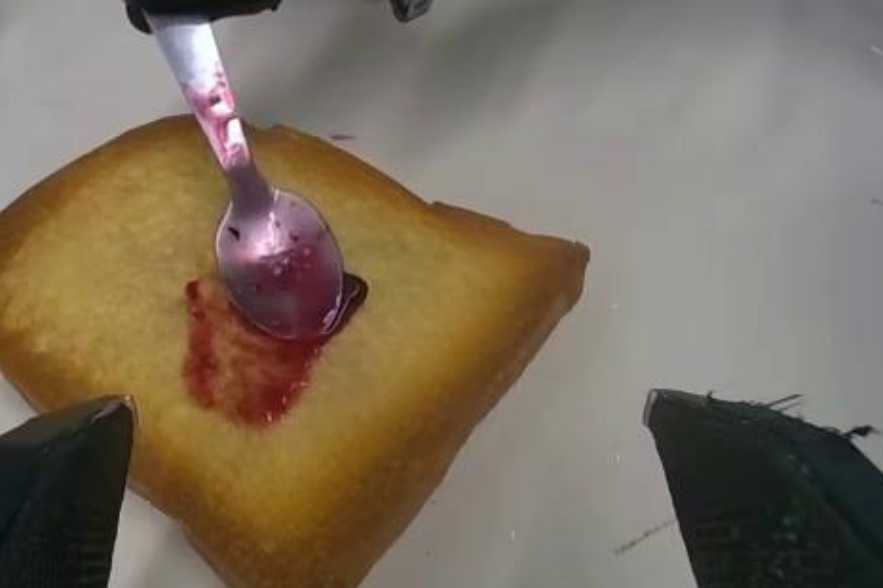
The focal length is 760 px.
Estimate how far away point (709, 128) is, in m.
0.238
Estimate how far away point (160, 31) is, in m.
0.177
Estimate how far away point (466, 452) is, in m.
0.175
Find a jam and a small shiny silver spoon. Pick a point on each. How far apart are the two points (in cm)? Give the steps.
Jam: at (245, 372), depth ≈ 16.4 cm
Small shiny silver spoon: at (276, 245), depth ≈ 16.8 cm
Difference in the image plane ≈ 2.9 cm
Depth difference = 16.8 - 16.4 = 0.4 cm
Total distance = sqrt(difference in the image plane^2 + depth difference^2) = sqrt(2.9^2 + 0.4^2) = 2.9 cm
